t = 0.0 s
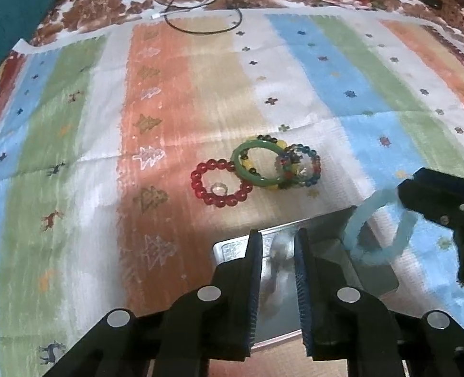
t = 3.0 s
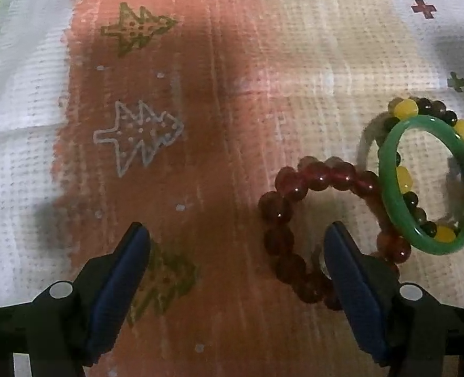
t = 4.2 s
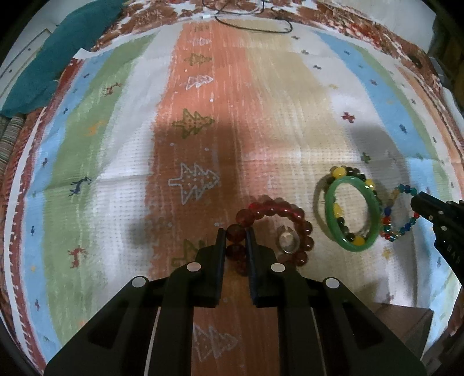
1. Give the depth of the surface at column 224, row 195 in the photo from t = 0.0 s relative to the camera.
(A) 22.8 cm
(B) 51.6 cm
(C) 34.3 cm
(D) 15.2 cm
(C) 34.3 cm
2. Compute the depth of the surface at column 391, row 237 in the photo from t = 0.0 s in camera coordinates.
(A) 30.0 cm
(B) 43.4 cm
(A) 30.0 cm
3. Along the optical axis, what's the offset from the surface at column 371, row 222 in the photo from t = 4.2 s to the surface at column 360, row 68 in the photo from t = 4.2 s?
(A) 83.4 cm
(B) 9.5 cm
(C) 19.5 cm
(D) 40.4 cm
(B) 9.5 cm
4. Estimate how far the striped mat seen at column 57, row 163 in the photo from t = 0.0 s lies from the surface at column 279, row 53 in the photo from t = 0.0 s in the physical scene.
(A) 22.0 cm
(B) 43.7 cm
(B) 43.7 cm
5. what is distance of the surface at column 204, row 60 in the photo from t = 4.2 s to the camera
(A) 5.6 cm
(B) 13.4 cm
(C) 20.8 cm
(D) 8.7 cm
(C) 20.8 cm
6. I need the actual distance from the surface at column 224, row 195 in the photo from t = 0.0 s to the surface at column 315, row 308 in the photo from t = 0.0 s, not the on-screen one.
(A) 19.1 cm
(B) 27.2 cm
(B) 27.2 cm
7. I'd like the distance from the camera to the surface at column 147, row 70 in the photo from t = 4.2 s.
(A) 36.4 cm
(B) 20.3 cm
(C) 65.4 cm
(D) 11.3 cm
(B) 20.3 cm
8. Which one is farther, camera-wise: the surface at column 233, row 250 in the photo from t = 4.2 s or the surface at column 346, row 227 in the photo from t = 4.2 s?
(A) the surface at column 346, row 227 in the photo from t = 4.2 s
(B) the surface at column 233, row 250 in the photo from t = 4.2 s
(A) the surface at column 346, row 227 in the photo from t = 4.2 s
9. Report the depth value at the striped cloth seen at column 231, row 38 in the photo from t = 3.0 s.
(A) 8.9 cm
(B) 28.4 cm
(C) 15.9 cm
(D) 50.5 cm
(C) 15.9 cm
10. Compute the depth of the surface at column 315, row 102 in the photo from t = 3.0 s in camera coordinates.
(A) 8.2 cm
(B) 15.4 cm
(B) 15.4 cm
